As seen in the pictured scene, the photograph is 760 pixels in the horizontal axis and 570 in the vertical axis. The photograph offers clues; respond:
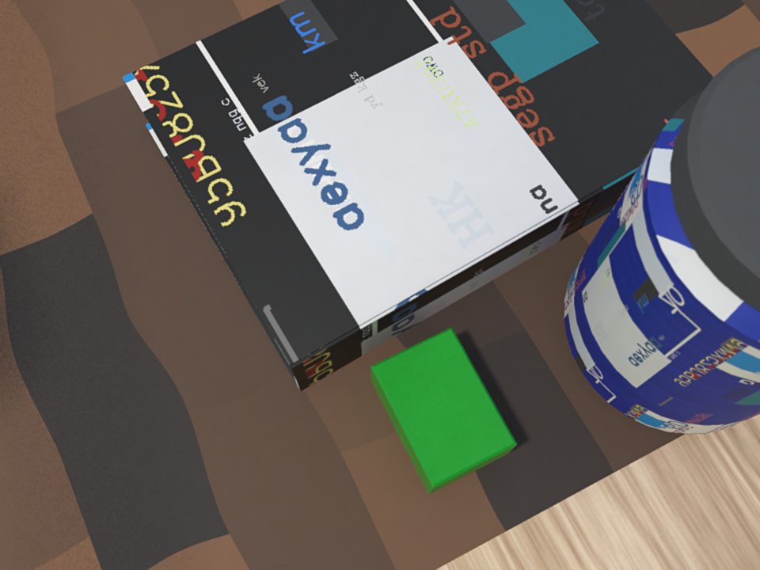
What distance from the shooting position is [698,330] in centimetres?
19.4

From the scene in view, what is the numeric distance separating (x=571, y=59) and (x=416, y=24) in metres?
0.058

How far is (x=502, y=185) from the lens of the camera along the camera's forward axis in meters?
0.269

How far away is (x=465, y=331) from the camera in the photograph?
0.932ft

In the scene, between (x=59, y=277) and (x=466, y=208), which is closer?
(x=466, y=208)

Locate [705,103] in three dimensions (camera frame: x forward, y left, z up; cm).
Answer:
(18.2, -7.5, 4.2)

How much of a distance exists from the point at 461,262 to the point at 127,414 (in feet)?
0.412

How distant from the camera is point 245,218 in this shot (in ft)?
0.865

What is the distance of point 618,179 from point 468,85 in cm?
6.2

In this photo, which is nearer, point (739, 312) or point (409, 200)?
point (739, 312)

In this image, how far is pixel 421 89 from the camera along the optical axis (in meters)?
0.282

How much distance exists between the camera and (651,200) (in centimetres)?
19.4

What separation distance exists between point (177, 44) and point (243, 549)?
20.2cm

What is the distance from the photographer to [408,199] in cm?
26.7

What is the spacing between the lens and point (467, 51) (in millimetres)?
289

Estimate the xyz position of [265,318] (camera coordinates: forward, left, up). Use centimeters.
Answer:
(25.1, 3.6, -1.1)

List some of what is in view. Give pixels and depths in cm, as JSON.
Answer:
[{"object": "block", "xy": [441, 410], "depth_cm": 25.3}]
